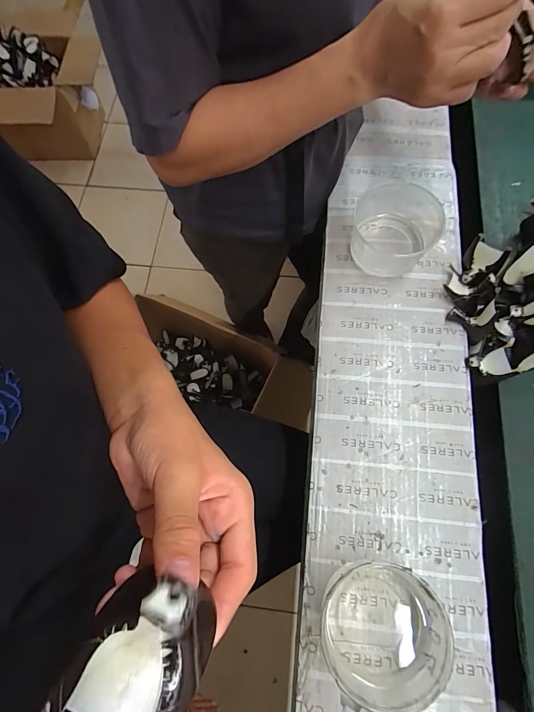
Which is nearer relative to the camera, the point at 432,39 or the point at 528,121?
the point at 432,39

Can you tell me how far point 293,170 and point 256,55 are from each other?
13.3 cm

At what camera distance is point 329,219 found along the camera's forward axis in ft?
1.847

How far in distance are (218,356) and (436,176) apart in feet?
2.899

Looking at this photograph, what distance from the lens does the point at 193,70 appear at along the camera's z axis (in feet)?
1.198

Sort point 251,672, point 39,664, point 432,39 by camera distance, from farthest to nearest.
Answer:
point 251,672 > point 39,664 > point 432,39

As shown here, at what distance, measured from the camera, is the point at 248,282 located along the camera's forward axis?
81.7 centimetres

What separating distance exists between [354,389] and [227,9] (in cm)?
41.4

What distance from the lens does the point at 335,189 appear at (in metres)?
0.581

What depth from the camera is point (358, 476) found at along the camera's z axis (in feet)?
1.375

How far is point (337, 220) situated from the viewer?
559mm

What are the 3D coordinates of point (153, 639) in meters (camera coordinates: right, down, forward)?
(-0.046, 0.116, 0.136)

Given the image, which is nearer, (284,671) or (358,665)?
(358,665)

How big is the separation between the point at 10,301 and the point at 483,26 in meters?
0.398

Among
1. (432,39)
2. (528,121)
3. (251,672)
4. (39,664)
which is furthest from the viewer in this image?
(251,672)

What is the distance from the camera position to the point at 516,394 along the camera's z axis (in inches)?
18.39

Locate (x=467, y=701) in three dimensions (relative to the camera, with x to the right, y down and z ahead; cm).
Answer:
(20.2, 34.9, 33.8)

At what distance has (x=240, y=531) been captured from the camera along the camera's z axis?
19.2 centimetres

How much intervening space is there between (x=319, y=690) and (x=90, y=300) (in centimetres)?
44.8

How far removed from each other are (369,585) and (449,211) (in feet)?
1.745

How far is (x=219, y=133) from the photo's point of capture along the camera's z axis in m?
0.386

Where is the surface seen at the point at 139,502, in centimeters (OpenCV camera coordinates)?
(-8.1, 9.3, 21.7)

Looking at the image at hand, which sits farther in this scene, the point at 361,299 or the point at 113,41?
the point at 361,299
